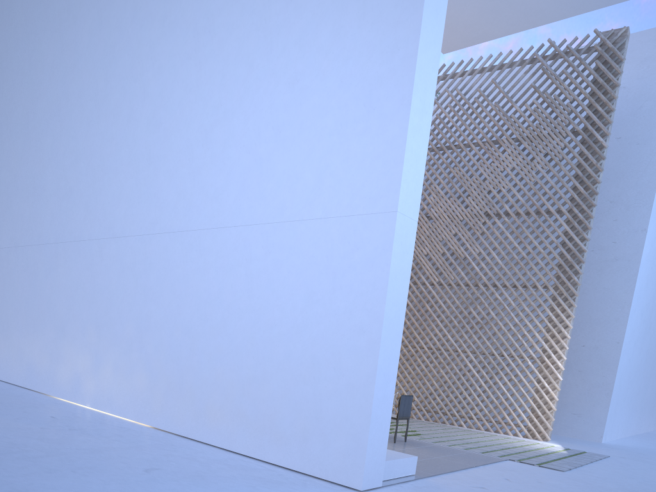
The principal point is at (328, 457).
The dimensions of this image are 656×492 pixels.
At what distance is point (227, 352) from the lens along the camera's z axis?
11.0 ft

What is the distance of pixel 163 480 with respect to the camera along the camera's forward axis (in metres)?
2.57

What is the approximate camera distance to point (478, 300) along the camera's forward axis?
7.35 meters

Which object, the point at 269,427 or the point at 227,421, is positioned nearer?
the point at 269,427

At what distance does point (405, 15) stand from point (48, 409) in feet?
11.8

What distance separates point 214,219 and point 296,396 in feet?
4.34

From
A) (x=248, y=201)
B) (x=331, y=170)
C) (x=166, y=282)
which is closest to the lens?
(x=331, y=170)

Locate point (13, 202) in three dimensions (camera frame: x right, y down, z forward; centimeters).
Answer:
(-312, -253, 523)

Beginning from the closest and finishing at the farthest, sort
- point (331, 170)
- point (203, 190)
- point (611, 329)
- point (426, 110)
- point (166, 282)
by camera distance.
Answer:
1. point (426, 110)
2. point (331, 170)
3. point (203, 190)
4. point (166, 282)
5. point (611, 329)

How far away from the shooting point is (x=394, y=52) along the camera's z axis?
8.03 feet

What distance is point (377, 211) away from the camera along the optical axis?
257 centimetres

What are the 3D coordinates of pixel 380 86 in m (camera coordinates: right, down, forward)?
(0.25, -1.77, 2.51)

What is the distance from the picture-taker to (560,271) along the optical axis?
5735mm

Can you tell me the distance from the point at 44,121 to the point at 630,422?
26.0 feet

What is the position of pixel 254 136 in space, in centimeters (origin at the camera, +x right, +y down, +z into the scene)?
(-43, -186, 306)

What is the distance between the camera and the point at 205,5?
127 inches

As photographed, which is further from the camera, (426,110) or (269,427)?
(269,427)

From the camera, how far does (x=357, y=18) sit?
101 inches

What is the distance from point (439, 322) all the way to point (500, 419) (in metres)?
1.41

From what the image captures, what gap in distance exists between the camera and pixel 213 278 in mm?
3387

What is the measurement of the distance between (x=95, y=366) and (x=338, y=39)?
9.85 ft

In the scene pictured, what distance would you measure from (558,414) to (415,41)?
17.3 ft
